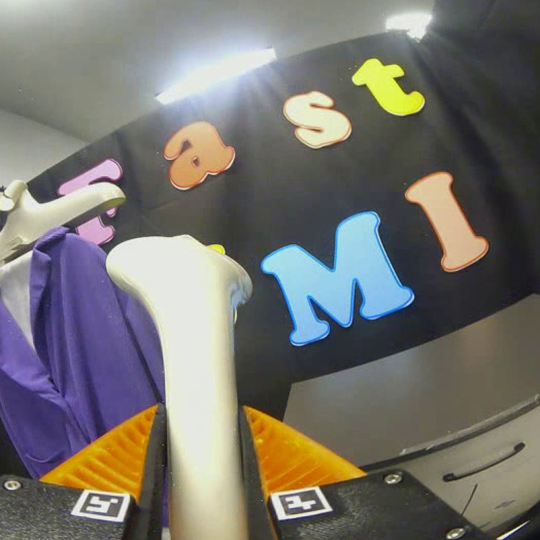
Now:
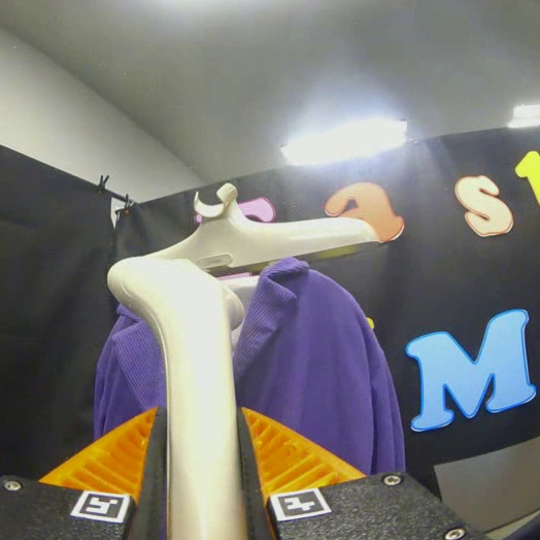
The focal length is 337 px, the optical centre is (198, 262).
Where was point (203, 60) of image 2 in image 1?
[50, 36]
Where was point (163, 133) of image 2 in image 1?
[33, 111]
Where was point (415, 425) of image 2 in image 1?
[294, 340]
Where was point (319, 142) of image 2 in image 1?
[186, 83]
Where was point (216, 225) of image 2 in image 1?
[15, 213]
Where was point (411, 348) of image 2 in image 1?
[266, 266]
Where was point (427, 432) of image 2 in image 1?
[307, 345]
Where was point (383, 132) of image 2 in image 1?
[247, 61]
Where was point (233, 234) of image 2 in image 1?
[25, 218]
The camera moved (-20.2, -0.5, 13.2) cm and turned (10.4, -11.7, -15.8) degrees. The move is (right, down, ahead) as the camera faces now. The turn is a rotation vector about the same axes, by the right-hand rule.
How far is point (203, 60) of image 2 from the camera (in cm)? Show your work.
Match in image 1: (50, 36)
Lens distortion: too large to triangulate
Depth ≈ 200.5 cm
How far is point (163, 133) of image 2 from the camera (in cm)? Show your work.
Match in image 1: (33, 111)
Lens distortion: too large to triangulate
Depth ≈ 283.4 cm
